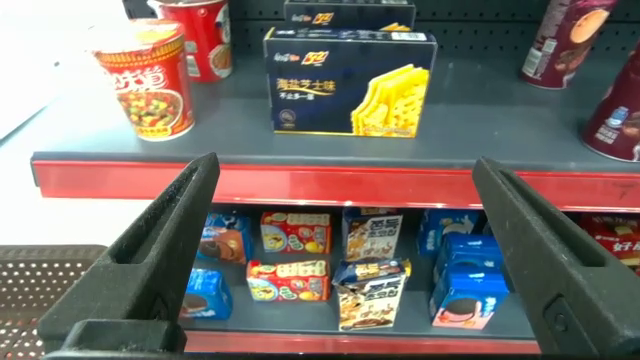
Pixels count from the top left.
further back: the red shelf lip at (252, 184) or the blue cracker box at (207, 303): The blue cracker box.
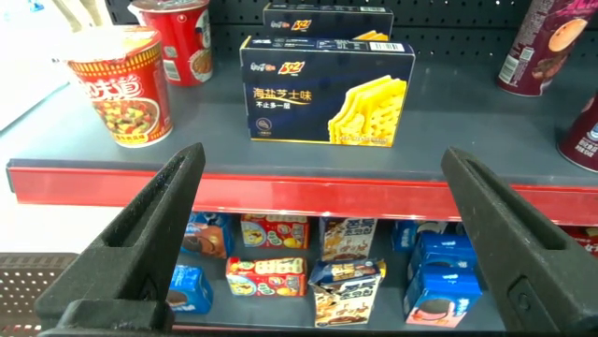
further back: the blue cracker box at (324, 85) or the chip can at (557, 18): The chip can.
